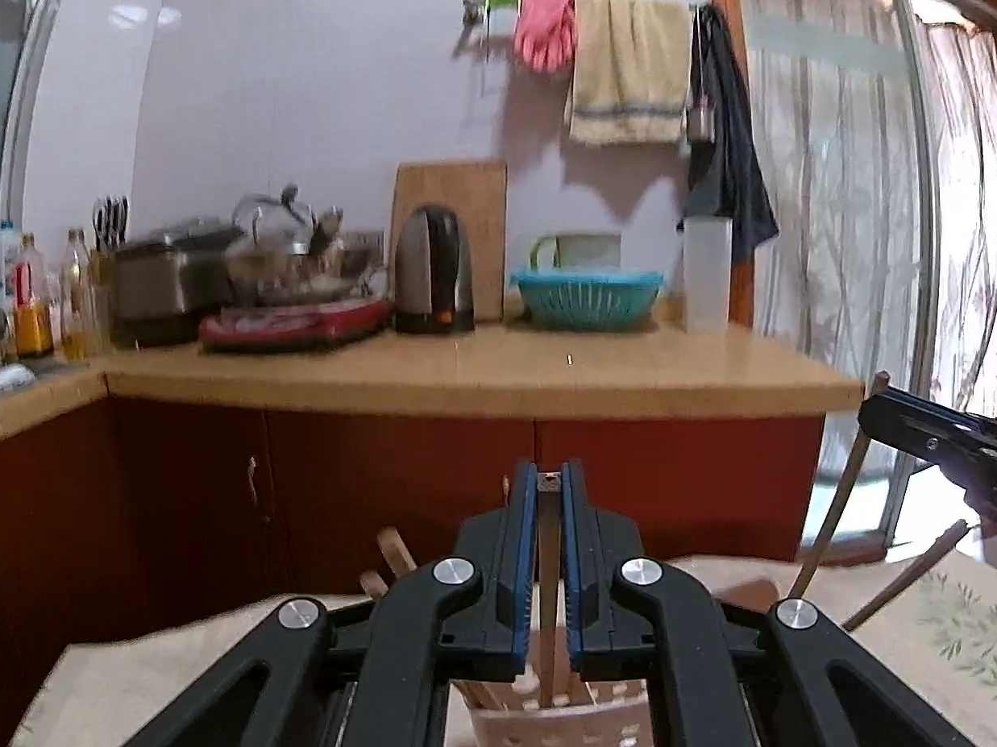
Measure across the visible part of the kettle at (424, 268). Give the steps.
Actual span ≈ 13.5 cm
Endpoints: (394, 269), (470, 267)
Span in pixels = √((470 - 394)² + (269 - 267)²) = 76 px
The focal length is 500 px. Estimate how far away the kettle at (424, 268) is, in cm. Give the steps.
Depth = focal length × actual span / span in pixels = 500 × 13.5 / 76 = 88.8 cm
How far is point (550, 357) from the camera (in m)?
0.683
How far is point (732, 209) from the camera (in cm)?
95.4
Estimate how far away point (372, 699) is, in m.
0.048
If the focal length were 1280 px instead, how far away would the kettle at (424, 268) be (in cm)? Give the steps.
Depth = focal length × actual span / span in pixels = 1280 × 13.5 / 76 = 227.4 cm
